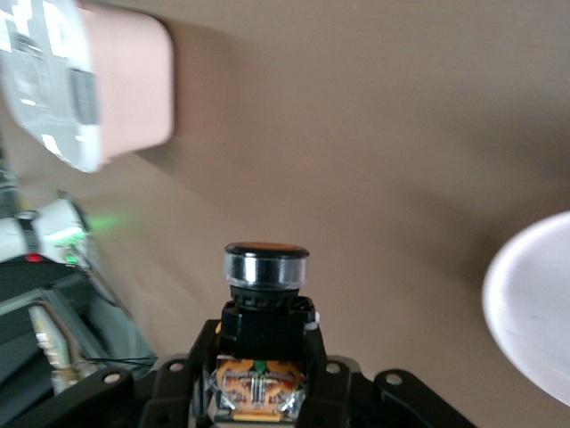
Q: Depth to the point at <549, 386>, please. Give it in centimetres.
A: 30.6
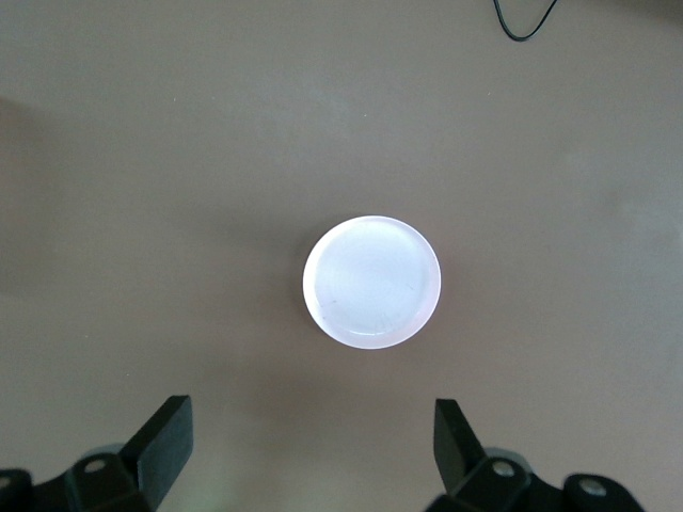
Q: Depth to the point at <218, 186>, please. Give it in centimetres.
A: 54.3
